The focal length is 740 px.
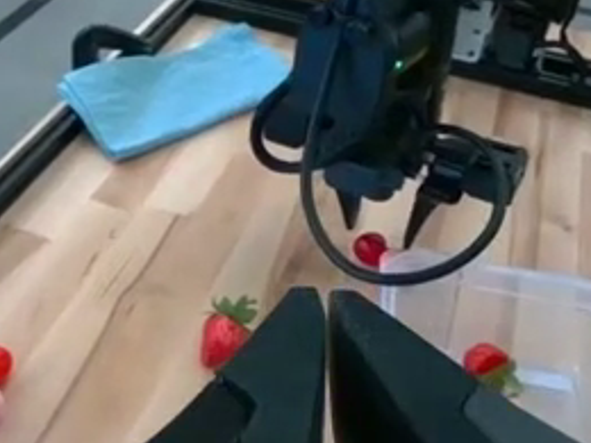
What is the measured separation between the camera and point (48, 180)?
563mm

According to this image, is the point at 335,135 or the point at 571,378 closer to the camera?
the point at 335,135

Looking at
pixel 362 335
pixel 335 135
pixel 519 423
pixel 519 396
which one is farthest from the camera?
pixel 519 396

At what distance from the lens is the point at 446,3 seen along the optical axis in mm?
388

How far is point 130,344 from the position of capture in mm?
458

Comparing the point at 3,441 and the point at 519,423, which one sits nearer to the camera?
the point at 519,423

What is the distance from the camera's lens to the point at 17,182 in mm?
548

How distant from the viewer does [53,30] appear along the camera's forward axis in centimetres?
227.3

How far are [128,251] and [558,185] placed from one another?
35.3 cm

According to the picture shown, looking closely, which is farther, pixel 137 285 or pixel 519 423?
pixel 137 285

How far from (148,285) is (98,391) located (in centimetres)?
8.8

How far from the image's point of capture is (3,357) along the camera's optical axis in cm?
42.2

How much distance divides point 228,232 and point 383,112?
193mm

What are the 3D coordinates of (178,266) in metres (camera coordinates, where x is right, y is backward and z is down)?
(-0.082, -0.511, 0.031)

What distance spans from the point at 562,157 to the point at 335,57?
0.341 meters

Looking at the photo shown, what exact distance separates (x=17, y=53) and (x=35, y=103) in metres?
0.268

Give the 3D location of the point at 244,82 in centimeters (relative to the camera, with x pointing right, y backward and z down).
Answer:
(-4.7, -66.1, -12.6)

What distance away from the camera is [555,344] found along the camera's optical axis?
497 mm

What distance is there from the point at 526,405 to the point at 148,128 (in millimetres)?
361

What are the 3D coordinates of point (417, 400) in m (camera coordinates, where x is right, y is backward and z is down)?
(0.011, -0.072, 0.017)

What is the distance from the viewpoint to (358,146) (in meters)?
0.399

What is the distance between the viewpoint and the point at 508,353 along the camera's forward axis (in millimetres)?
485

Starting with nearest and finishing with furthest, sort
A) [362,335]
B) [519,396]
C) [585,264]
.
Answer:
[362,335]
[519,396]
[585,264]
